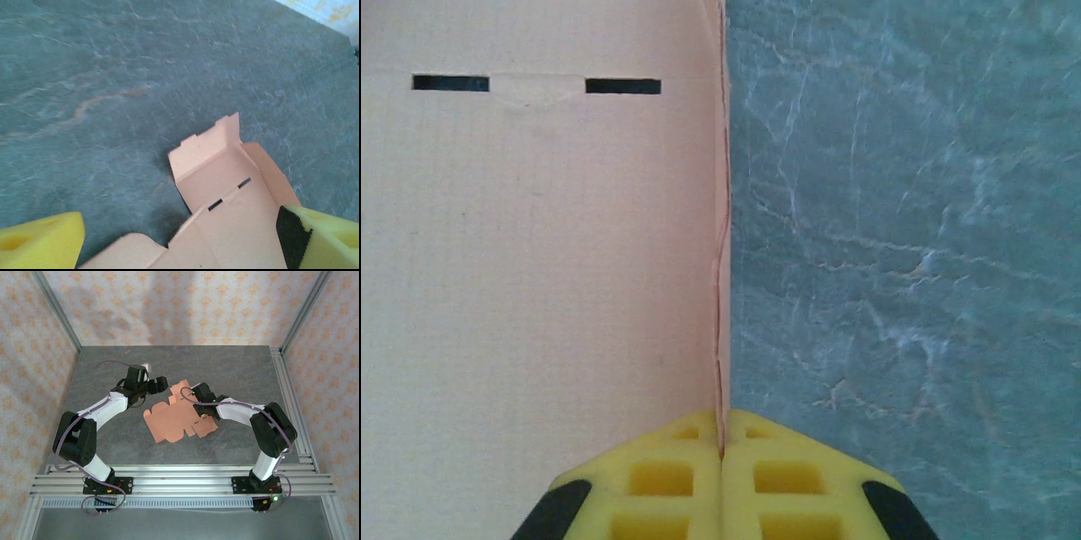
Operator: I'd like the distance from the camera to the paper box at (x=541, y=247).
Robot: 120 millimetres
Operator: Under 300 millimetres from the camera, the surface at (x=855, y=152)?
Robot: yes
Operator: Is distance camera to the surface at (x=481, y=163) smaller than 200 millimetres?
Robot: yes
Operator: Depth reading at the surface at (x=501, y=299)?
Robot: 117 millimetres
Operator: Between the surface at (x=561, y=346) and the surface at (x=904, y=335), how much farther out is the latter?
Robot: 32 millimetres
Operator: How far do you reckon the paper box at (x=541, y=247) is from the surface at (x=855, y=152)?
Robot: 108 millimetres
